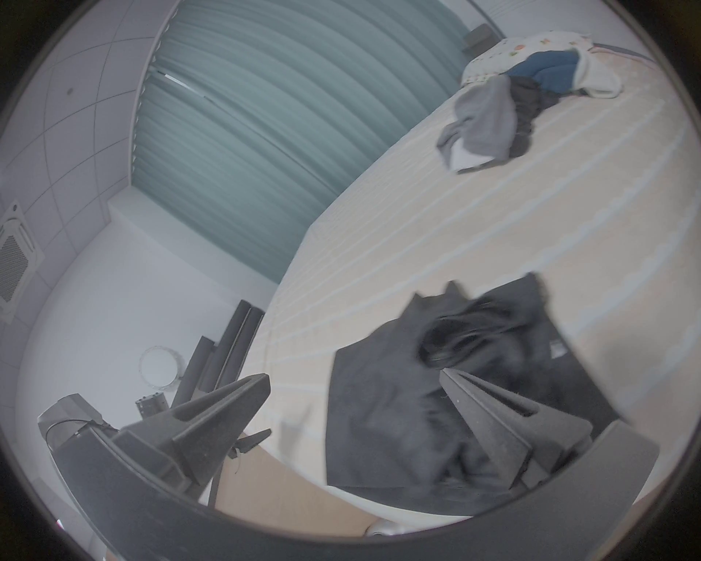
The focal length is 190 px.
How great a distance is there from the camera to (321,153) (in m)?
1.324

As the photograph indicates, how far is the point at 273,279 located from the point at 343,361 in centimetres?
251.6

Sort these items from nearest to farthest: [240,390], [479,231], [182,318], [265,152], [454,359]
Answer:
[240,390], [454,359], [479,231], [265,152], [182,318]

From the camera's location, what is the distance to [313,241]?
1062 mm

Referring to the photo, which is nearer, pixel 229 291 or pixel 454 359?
pixel 454 359

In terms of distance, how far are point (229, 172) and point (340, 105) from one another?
3.866 feet

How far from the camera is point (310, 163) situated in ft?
4.561

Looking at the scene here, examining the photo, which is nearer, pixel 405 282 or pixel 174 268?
pixel 405 282

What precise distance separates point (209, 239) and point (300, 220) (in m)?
1.406

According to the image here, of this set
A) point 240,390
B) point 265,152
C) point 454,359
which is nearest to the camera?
point 240,390

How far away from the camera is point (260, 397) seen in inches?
3.08

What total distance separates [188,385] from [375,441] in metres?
2.324

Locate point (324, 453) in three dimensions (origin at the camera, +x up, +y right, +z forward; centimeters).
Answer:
(-23.7, -3.5, 20.4)

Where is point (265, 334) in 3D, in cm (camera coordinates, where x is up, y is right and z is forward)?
(-24.2, -38.4, 80.1)

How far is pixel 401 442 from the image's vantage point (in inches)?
5.71

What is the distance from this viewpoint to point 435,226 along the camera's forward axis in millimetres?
307

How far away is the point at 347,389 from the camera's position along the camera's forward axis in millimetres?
239

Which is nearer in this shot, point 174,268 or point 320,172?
point 320,172

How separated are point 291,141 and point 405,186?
4.241 ft

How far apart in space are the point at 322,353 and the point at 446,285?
10.57 inches

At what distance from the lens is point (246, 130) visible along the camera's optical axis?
1.192 m

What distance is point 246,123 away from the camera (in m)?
1.150

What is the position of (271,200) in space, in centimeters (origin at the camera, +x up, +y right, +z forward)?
(77.5, -75.4, 167.2)
